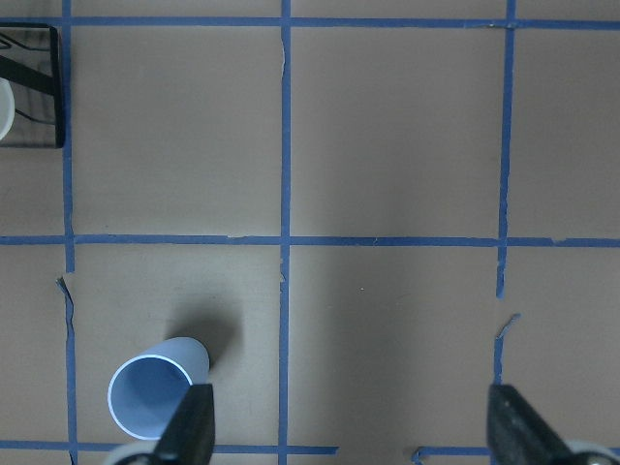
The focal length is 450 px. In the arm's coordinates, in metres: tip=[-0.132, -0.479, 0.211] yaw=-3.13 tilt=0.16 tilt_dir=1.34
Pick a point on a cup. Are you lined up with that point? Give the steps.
Cup: pixel (147, 389)
Going straight down, the gripper lands at: (336, 216)
Offset right in the picture ≈ -0.178 m
Offset up in the picture ≈ -0.152 m
Picture right, in the arm's axes = (cos(yaw), sin(yaw)) = (cos(-3.13), sin(-3.13)) = (-1.000, -0.012)
Picture up, in the arm's axes = (-sin(yaw), cos(yaw)) = (0.012, -1.000)
Move = offset right * picture right + offset up * picture up = -0.178 * (-1.000, -0.012) + (-0.152) * (0.012, -1.000) = (0.176, 0.154) m
Target = tip + move = (-0.132, -0.479) + (0.176, 0.154) = (0.044, -0.325) m
Length of the move = sqrt(0.176^2 + 0.154^2) = 0.234 m
Lined up (within 0.02 m)? 0.234 >= 0.02, so no
